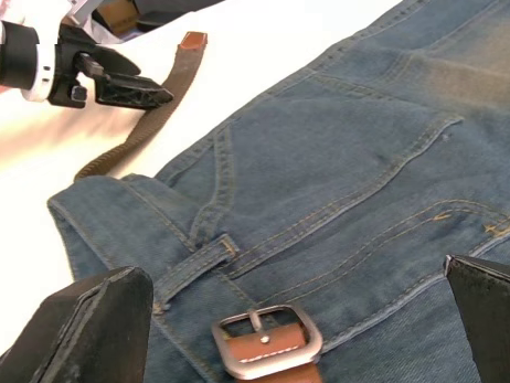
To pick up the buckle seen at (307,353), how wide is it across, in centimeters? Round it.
4 centimeters
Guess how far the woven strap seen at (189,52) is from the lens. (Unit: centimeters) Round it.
48 centimeters
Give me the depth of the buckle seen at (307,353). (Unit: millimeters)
189 millimeters
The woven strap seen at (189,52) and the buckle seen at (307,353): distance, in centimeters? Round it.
40 centimeters
